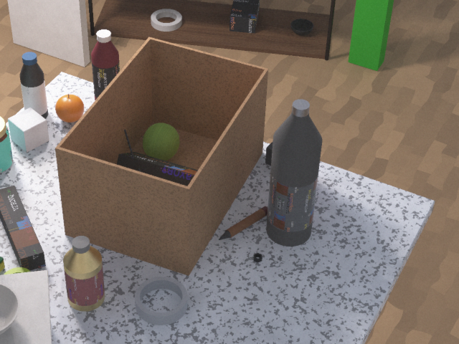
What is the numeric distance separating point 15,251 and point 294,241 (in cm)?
52.3

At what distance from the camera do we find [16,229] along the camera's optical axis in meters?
1.875

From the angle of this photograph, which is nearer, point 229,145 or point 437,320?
point 229,145

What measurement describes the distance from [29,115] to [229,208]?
0.472m

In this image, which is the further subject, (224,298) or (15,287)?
(224,298)

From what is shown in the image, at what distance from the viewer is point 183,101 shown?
210.2 cm

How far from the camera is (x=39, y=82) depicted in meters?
2.109

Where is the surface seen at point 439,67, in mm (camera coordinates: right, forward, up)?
(745, 3543, 369)

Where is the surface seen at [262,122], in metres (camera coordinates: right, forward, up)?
(0.066, 2.040, 0.100)

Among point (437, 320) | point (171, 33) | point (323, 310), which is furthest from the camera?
point (171, 33)

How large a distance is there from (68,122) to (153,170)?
13.80 inches

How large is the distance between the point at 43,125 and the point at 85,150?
0.238 meters

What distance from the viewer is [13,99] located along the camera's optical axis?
10.946 ft

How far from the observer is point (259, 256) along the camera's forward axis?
1888 mm

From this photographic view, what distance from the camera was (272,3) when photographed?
3.822 m

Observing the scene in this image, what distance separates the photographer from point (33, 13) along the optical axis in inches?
135.24

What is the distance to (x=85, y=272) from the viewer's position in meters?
1.716
